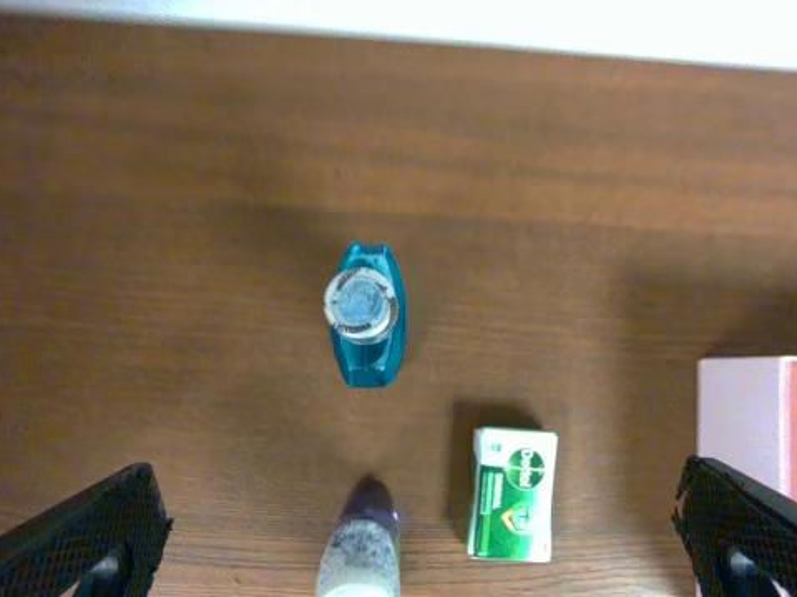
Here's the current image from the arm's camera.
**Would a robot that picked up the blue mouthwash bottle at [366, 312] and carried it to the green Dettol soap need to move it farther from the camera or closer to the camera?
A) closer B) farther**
B

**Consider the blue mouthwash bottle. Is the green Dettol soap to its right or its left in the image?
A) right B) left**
A

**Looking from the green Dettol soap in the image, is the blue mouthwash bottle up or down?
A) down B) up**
B

